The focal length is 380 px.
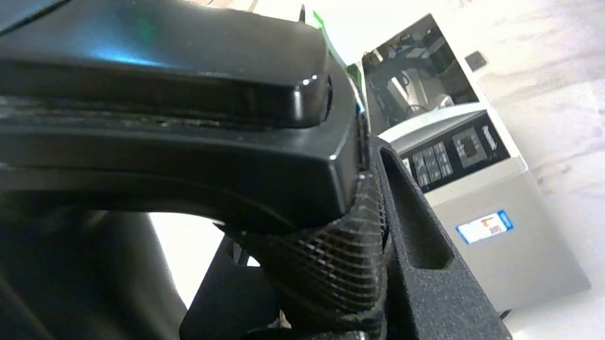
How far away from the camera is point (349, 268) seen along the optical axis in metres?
0.061

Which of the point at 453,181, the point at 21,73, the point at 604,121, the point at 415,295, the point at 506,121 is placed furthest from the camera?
the point at 506,121

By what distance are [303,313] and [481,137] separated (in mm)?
459

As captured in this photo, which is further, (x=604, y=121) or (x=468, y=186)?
(x=604, y=121)

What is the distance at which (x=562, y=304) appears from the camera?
2.087ft

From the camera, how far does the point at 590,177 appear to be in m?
0.725

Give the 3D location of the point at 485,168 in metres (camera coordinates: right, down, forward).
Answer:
(0.218, -0.002, 0.449)

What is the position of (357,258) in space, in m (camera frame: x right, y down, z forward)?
(0.009, 0.014, 0.061)

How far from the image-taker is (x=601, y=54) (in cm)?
87.0

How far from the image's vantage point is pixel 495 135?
1.485 feet

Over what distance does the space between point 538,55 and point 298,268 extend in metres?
1.172

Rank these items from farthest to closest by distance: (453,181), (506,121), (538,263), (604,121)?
(506,121), (604,121), (538,263), (453,181)

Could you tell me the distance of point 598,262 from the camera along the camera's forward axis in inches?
25.00

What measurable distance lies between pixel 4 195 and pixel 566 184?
0.898 metres

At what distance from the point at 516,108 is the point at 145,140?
3.475ft

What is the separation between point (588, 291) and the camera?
0.623 meters

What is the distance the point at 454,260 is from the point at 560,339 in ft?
2.307

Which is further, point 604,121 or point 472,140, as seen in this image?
point 604,121

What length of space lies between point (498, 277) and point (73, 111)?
0.668m

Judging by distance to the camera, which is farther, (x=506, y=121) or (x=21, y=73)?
(x=506, y=121)

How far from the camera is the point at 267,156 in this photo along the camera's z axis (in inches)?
2.02

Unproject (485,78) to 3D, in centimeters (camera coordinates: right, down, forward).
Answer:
(50.7, -25.4, 104.2)

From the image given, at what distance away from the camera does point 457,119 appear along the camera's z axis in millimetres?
501
